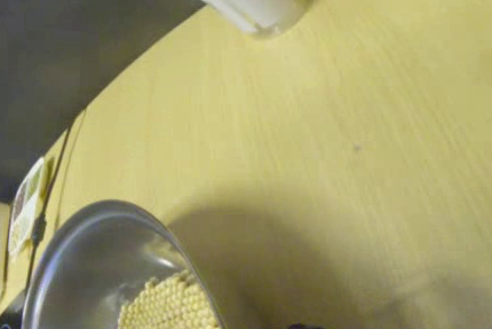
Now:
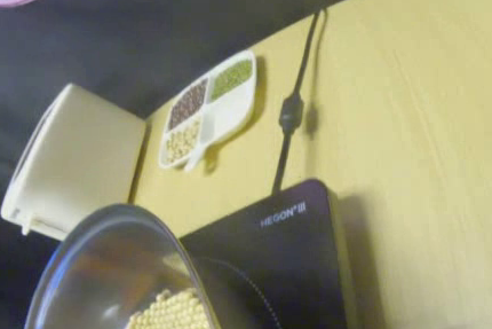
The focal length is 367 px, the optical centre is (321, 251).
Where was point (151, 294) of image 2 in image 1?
[139, 282]
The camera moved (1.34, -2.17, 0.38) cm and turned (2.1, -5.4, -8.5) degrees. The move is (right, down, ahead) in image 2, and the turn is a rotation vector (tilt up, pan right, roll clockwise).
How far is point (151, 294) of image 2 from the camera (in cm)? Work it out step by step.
In image 1: (139, 282)
Lens distortion: too large to triangulate
Estimated depth ~ 27.5 cm
